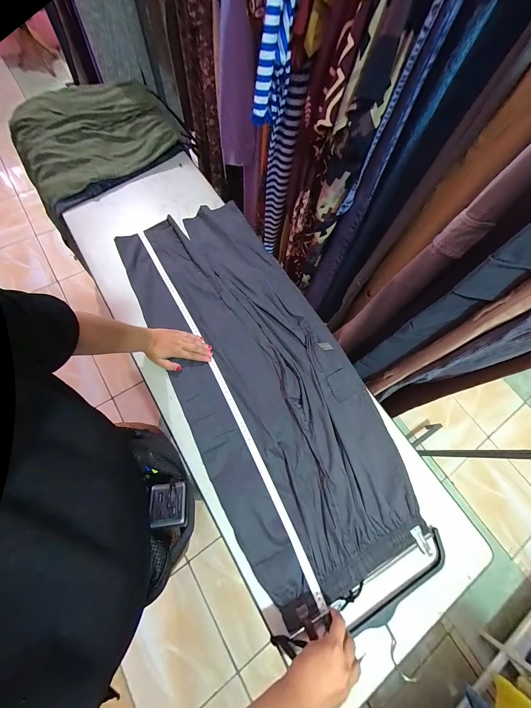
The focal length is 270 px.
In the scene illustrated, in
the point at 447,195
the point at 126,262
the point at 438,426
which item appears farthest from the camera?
the point at 438,426

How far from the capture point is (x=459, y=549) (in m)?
0.56

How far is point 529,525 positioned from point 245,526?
1.52m

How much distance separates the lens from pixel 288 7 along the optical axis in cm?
45.8

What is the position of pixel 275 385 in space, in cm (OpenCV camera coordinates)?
(2.4, 7.4, 63.6)

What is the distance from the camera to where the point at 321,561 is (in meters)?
0.52

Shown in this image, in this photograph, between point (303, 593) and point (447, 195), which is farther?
point (303, 593)

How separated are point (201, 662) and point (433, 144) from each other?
1.61 meters

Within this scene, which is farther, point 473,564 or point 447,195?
point 473,564

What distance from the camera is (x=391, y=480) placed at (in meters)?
0.57

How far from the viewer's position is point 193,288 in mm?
718

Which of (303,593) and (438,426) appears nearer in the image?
(303,593)

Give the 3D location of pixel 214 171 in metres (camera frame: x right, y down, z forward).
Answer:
(-0.211, -0.761, 1.092)

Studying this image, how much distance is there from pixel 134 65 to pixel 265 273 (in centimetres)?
97.8

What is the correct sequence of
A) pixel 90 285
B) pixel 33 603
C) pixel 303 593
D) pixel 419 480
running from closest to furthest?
pixel 33 603
pixel 303 593
pixel 419 480
pixel 90 285

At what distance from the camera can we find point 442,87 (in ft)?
1.21

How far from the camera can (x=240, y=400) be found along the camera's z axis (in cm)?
63.6

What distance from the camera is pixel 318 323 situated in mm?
694

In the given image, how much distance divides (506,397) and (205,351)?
5.563ft

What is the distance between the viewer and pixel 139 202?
79.2 cm

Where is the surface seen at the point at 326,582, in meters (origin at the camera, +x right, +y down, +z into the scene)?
(0.114, 0.432, 0.511)

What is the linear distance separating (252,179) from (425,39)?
74.9 cm

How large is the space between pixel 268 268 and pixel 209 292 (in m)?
0.18
